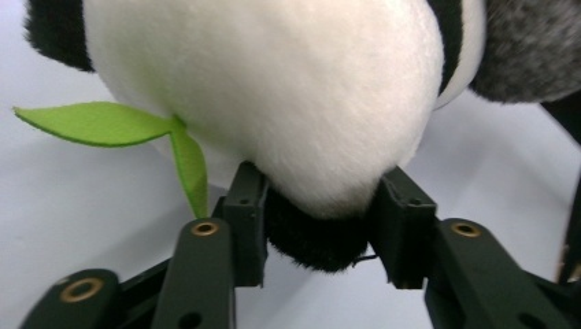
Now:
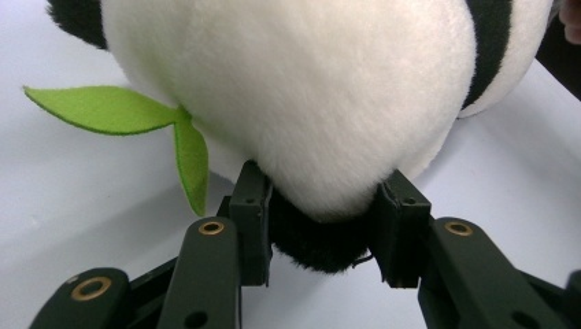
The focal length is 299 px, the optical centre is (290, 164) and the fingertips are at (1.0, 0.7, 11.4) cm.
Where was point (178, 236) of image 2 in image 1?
[171, 243]
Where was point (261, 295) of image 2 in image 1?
[255, 297]
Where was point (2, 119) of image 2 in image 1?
out of view
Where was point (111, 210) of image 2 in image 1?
[107, 237]
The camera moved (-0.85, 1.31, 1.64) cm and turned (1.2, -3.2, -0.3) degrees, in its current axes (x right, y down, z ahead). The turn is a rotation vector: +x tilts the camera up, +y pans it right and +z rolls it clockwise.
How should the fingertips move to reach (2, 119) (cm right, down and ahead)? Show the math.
Match in image 1: out of view, so can't triangulate
Estimated depth: about 12.2 cm
Right of the camera: about -11.9 cm
Down from the camera: about -1.8 cm
Offset = (right, down, depth) - fingertips = (-11.9, -1.8, 12.2) - (1.0, 0.7, 11.4) = (-12.9, -2.5, 0.8) cm
Between the fingers? no
